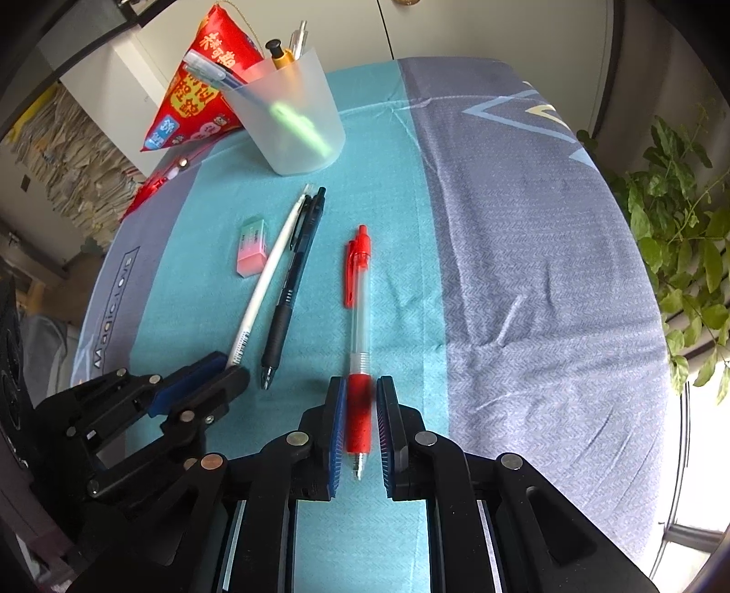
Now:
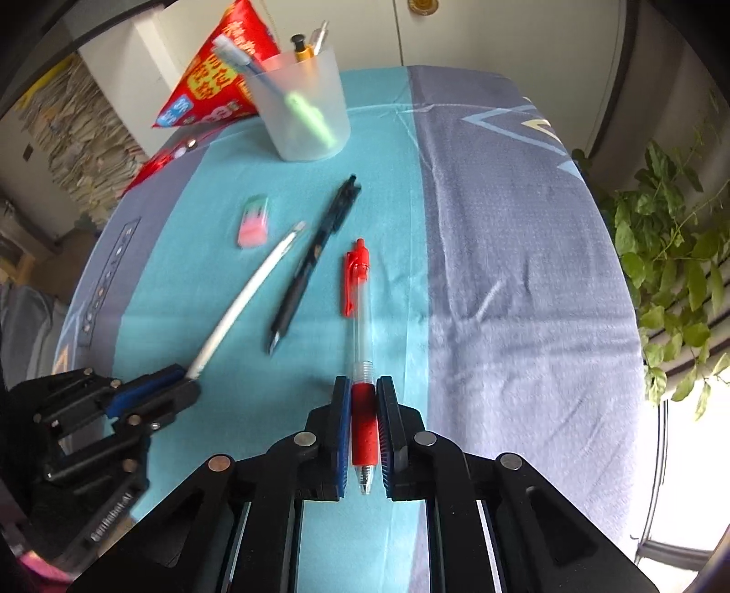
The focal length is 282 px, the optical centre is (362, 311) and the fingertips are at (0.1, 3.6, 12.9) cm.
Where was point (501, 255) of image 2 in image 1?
[520, 264]
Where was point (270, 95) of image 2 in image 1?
[253, 108]
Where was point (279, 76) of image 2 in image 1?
[260, 87]
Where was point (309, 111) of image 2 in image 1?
[297, 121]
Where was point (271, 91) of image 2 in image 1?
[254, 103]
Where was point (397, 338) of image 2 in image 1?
[413, 369]
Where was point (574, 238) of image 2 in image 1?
[594, 238]
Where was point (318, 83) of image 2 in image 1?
[302, 89]
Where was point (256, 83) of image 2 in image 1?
[236, 97]
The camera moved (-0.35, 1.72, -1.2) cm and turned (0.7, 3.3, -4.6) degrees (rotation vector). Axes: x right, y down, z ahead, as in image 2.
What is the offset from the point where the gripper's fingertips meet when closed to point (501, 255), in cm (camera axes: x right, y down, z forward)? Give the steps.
Match in image 1: (520, 264)
Lens distortion: too large to triangulate
Estimated depth ≈ 15.5 cm
Right of the camera ≈ 8.5 cm
Down from the camera ≈ -3.4 cm
Offset = (right, down, depth) - fingertips = (8.5, -3.4, 15.5) - (0.1, 3.6, 12.9) = (8.4, -7.0, 2.6) cm
Between the fingers? no
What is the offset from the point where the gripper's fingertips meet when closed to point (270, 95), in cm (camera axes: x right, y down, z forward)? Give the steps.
Match in image 1: (253, 108)
Lens distortion: too large to triangulate
Estimated depth ≈ 15.7 cm
Right of the camera ≈ -6.9 cm
Down from the camera ≈ -16.3 cm
Offset = (right, down, depth) - fingertips = (-6.9, -16.3, 15.7) - (0.1, 3.6, 12.9) = (-7.0, -19.9, 2.8) cm
Between the fingers? no
